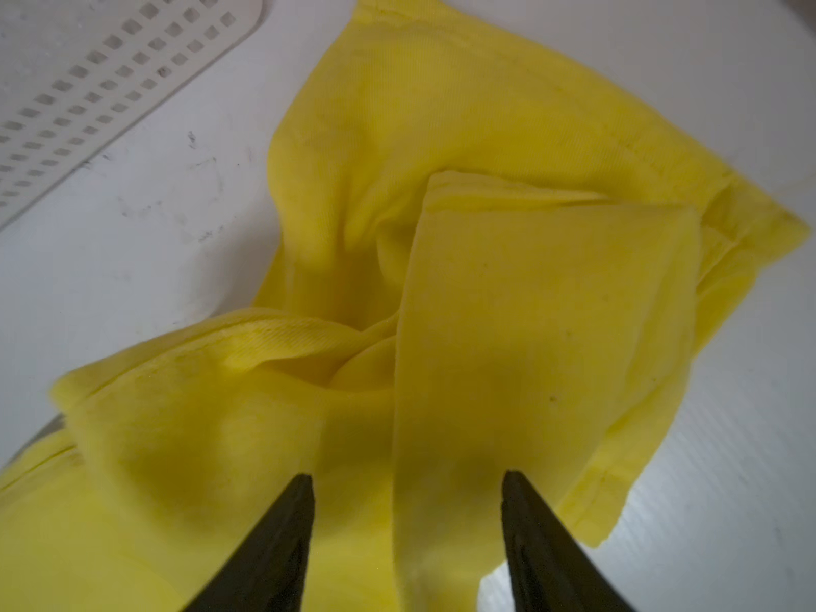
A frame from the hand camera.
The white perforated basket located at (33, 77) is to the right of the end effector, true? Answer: No.
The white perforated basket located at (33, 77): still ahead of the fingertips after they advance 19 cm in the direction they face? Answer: No.
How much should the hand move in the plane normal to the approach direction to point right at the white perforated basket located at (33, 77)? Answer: 16.2 cm left, then 10.2 cm up.
